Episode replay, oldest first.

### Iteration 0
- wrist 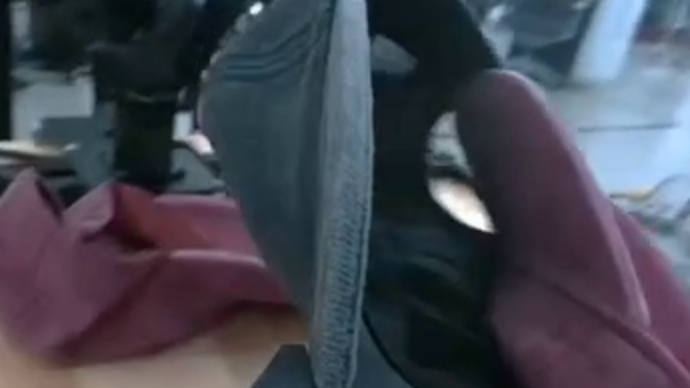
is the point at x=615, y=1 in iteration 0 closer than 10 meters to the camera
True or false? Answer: true

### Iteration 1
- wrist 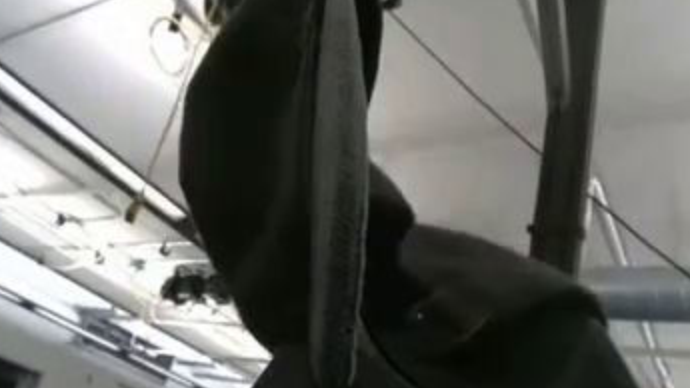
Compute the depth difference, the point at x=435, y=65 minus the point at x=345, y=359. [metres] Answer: 2.46
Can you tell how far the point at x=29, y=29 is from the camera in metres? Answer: 2.65
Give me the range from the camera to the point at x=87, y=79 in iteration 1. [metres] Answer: 2.85
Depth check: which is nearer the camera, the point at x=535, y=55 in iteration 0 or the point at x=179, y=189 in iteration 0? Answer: point at x=179, y=189 in iteration 0

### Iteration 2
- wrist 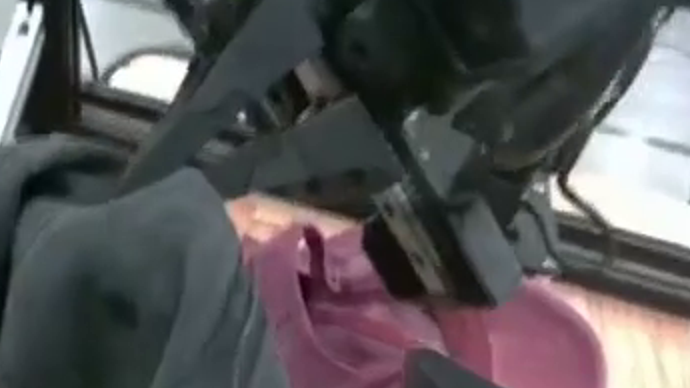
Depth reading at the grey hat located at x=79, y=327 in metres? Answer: 0.14
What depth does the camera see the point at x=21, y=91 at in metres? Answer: 0.47
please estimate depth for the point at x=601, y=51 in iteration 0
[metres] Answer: 5.60
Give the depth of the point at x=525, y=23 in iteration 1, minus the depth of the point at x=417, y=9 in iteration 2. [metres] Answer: 2.16
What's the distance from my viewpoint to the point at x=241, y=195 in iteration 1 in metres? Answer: 0.14
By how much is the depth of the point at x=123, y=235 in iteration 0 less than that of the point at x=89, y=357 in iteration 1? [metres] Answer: 3.82
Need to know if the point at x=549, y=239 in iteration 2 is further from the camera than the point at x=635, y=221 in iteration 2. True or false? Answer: false
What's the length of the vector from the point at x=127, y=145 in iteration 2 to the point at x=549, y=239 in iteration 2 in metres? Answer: 0.34
